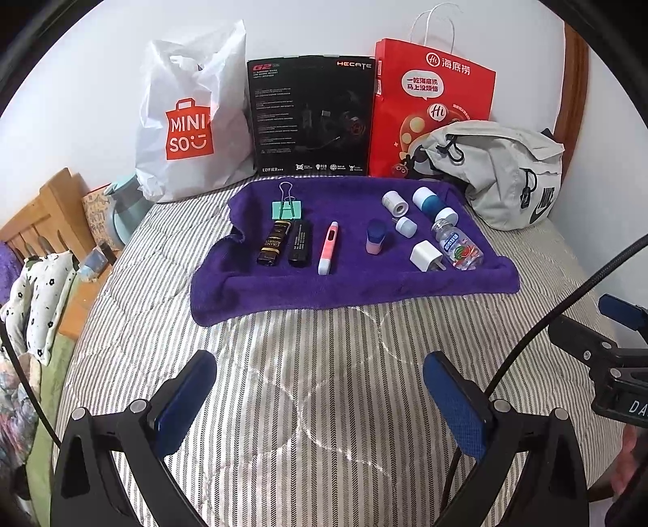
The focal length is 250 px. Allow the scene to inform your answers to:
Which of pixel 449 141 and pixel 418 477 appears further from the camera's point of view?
pixel 449 141

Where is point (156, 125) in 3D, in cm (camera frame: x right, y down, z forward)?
(-27.9, -26.5, 29.3)

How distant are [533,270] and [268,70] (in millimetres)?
531

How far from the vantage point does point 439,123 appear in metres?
0.329

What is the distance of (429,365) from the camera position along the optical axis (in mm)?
100

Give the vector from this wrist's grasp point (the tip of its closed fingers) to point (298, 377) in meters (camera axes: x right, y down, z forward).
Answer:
(-0.020, 0.050, 0.078)

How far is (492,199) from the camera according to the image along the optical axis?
12.59 inches

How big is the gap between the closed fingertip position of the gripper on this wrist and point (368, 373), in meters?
0.102

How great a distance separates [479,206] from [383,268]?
23.8 centimetres

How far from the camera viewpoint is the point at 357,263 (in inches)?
11.42

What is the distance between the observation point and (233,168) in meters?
0.398

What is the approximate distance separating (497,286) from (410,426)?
0.200 m

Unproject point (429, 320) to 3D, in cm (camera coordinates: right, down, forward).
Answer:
(11.4, 4.2, 24.3)

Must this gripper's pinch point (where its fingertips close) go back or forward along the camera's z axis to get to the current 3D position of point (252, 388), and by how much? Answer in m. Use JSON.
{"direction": "forward", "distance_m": 0.070}

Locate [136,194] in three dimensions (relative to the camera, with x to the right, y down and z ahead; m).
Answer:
(-0.390, -0.183, 0.398)

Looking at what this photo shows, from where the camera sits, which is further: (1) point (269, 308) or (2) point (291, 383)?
(1) point (269, 308)

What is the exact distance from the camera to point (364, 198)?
0.374 meters

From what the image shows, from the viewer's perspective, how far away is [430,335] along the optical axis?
0.233 metres

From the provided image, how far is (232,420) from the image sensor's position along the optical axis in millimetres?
179

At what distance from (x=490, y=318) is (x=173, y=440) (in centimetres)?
30.8

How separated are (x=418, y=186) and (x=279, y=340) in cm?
32.0

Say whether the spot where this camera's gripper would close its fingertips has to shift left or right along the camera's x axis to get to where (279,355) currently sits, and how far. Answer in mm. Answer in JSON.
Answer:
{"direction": "left", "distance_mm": 38}

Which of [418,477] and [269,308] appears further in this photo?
[269,308]

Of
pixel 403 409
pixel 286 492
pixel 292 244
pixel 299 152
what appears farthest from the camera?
pixel 299 152

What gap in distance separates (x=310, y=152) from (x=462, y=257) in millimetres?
314

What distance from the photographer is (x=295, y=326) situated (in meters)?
0.242

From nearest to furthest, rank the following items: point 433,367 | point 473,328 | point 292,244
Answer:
point 433,367
point 473,328
point 292,244
